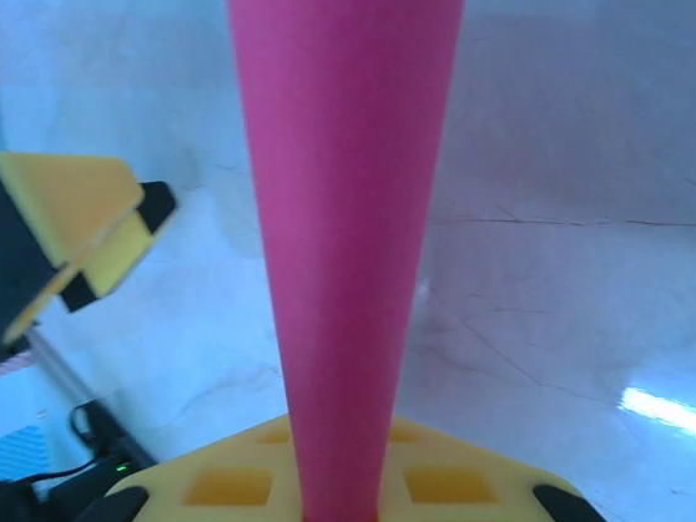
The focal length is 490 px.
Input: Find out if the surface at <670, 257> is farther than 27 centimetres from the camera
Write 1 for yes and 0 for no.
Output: 0
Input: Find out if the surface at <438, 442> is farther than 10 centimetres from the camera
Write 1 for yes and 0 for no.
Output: 0
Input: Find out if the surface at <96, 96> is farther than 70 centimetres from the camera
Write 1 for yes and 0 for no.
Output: 0
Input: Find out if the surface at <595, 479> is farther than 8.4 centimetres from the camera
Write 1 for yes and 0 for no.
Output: 1
